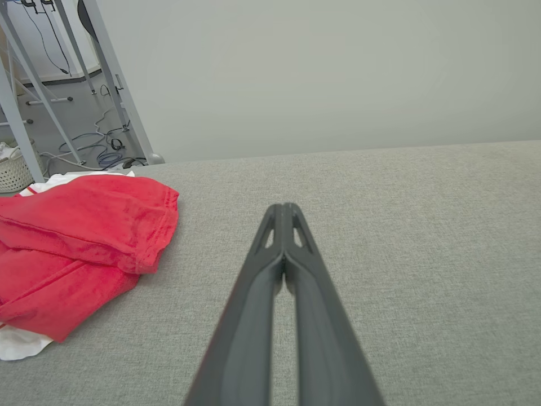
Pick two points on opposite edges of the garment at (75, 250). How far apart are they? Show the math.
Actual size ~ 16.6 cm
Opposite edges: (64, 339), (86, 176)
Apparent size = sqrt((86 - 64)**2 + (339 - 176)**2) = 164 px
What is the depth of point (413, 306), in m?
0.229
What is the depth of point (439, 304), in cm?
22.8
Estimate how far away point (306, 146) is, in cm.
69.9
